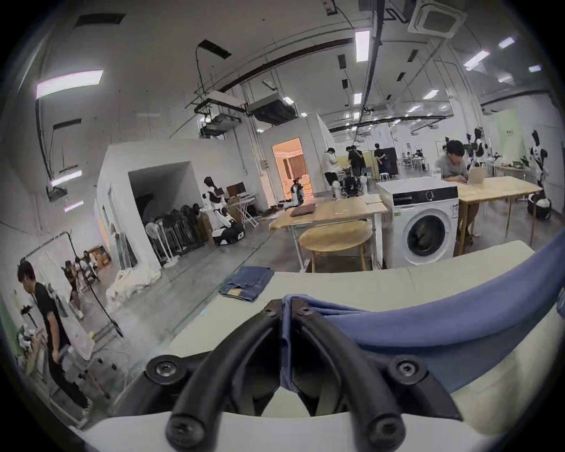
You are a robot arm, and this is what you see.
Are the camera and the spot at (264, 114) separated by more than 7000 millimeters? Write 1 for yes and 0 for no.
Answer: 0
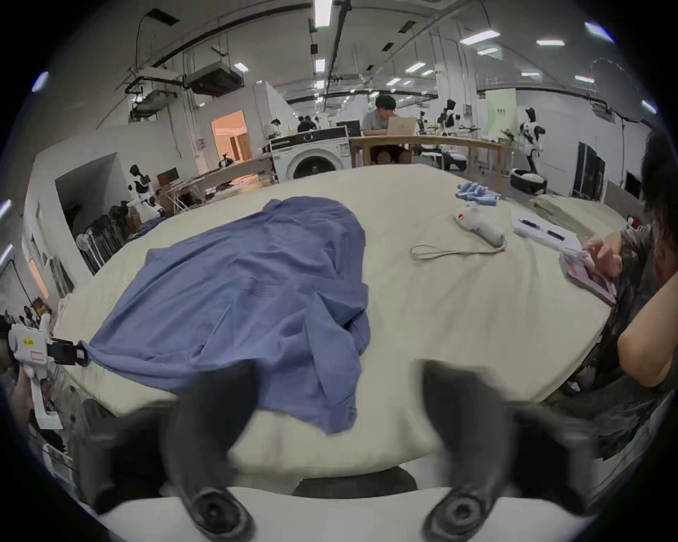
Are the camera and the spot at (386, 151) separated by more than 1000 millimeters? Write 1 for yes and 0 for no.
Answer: 1
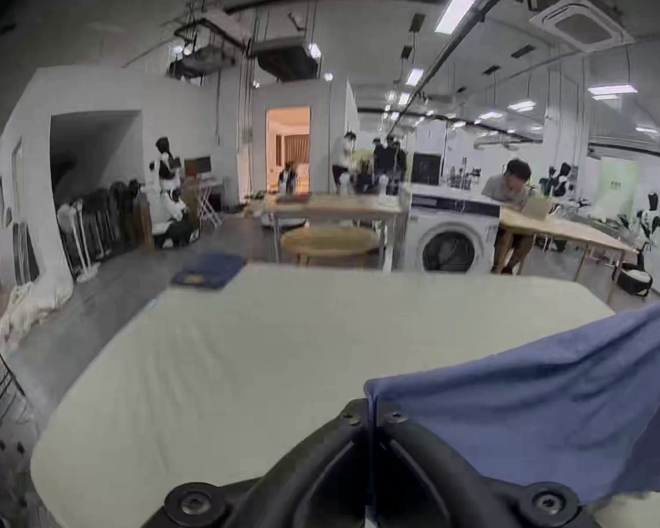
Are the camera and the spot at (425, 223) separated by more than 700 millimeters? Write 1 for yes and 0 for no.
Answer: 1
